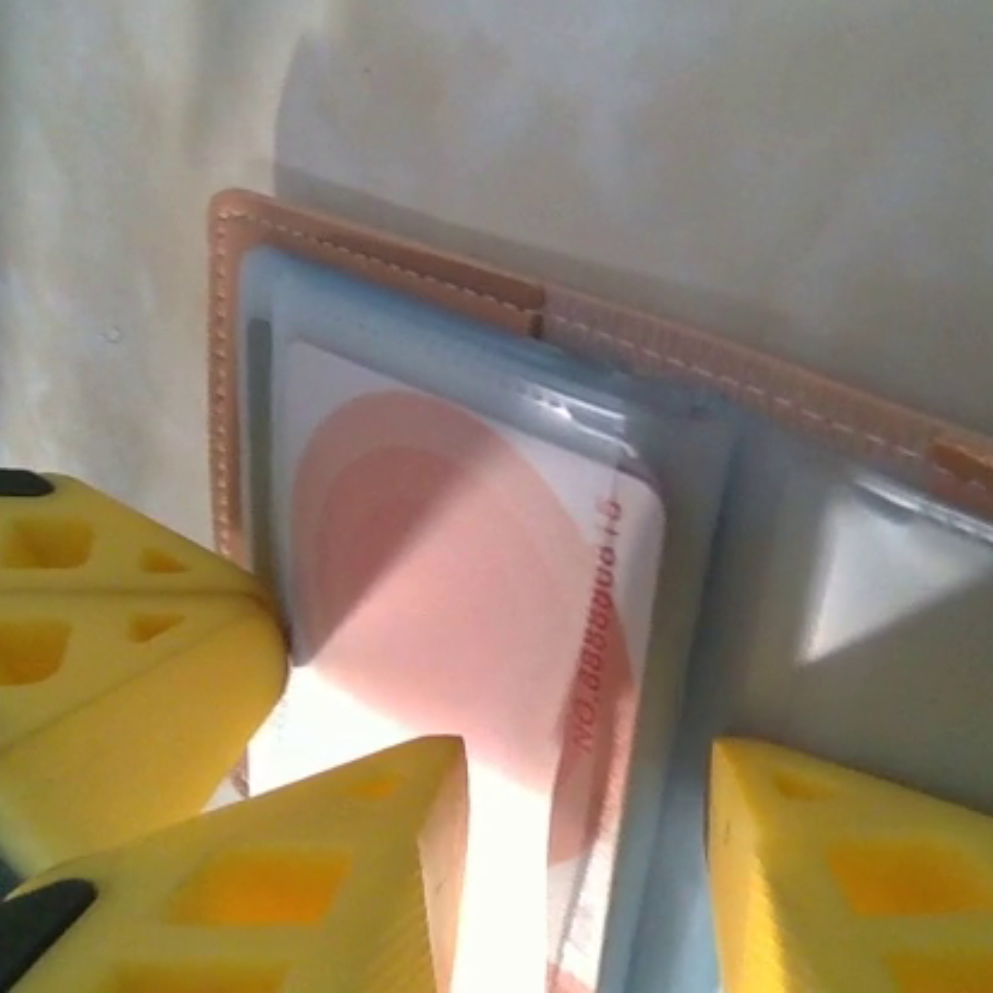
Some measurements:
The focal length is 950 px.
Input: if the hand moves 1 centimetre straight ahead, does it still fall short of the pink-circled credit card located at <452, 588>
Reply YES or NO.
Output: YES
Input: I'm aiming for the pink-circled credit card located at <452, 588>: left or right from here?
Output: Left
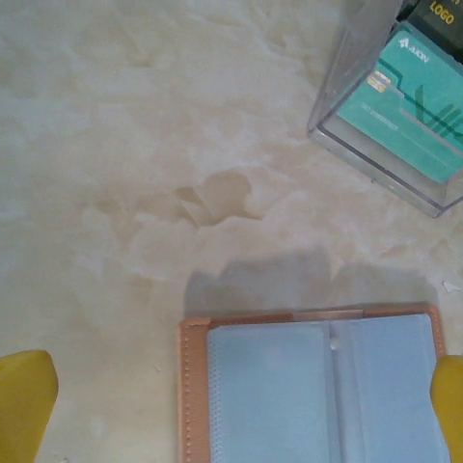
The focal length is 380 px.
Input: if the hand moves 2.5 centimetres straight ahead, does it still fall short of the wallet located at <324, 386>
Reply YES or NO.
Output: YES
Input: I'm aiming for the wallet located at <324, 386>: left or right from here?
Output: Right
